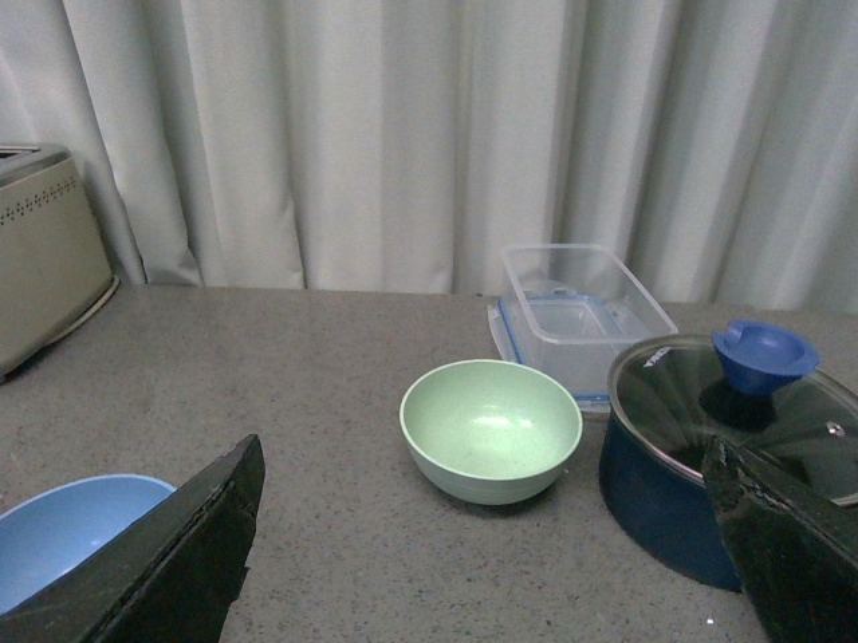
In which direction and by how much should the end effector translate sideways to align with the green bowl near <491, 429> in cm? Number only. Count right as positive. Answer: 4.3
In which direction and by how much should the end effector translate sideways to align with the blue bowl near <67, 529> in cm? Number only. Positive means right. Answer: -24.2
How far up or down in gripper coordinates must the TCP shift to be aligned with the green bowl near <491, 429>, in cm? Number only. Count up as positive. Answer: -22.9
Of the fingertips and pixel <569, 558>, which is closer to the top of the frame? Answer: the fingertips
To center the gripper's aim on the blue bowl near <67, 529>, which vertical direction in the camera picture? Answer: down
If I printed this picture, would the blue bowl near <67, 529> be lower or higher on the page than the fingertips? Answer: lower
